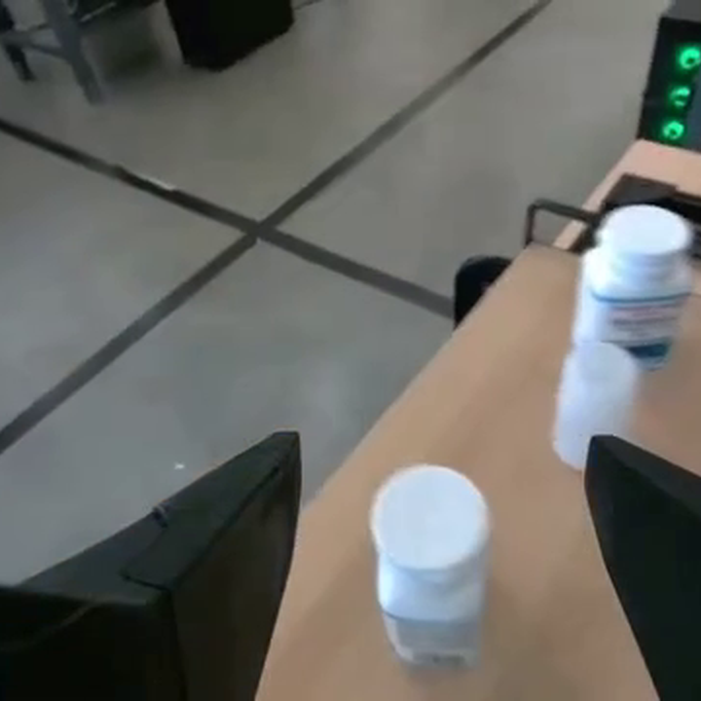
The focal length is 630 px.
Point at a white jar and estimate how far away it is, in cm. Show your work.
Pixel: (635, 285)
Edges: (583, 263), (686, 299)
Span in pixels = √((686 - 583)² + (299 - 263)²) = 109 px
True span ≈ 5.3 cm
Distance from the camera = focal length · true span / span in pixels = 630 · 5.3 / 109 = 30.6 cm
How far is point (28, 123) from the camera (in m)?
2.90
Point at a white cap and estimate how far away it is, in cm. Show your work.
Pixel: (427, 516)
Edges: (370, 518), (487, 518)
Span in pixels = 487 - 370 = 117 px
True span ≈ 3.9 cm
Distance from the camera = focal length · true span / span in pixels = 630 · 3.9 / 117 = 21.0 cm
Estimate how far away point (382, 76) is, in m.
2.90
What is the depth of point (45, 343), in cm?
188.1
